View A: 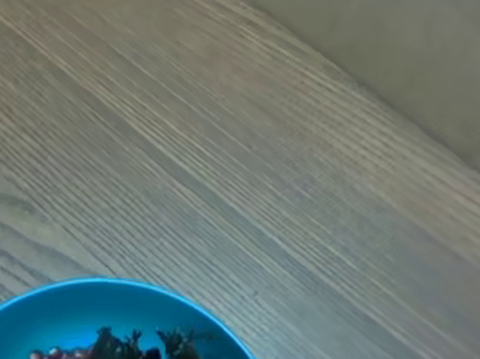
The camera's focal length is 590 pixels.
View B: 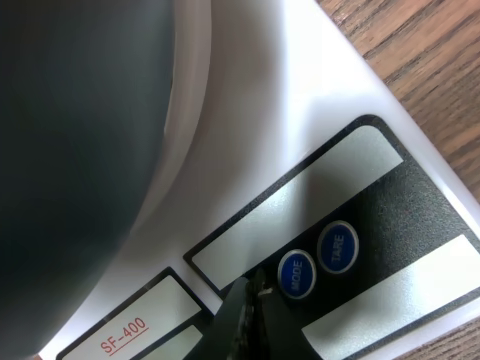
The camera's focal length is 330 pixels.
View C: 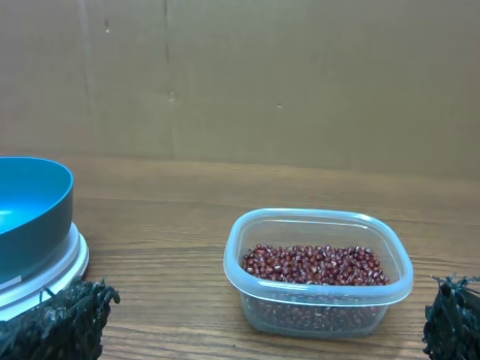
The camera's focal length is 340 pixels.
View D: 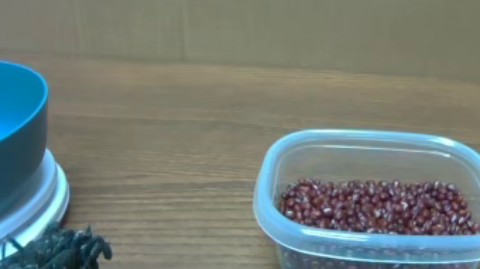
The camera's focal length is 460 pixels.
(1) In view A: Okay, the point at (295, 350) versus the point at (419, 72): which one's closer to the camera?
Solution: The point at (295, 350) is in front.
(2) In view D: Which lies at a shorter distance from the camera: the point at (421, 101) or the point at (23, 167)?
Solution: That would be the point at (23, 167).
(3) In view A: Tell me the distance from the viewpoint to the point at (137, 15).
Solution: Approximately 45.7 cm.
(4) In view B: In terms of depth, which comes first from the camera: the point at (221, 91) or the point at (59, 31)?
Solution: I'd say the point at (59, 31).
